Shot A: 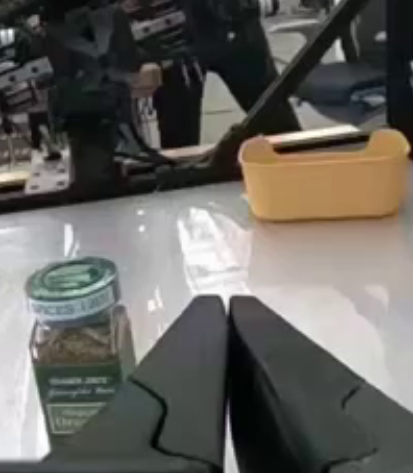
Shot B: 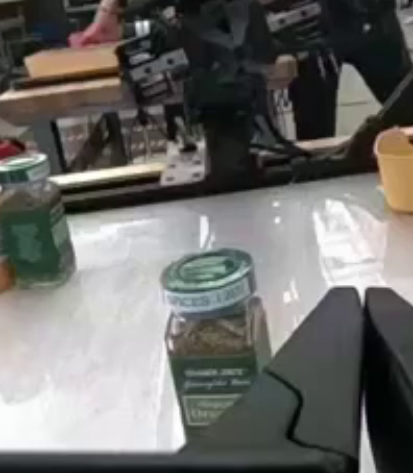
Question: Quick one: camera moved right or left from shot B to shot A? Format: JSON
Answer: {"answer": "right"}

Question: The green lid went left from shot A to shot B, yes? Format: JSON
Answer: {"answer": "no"}

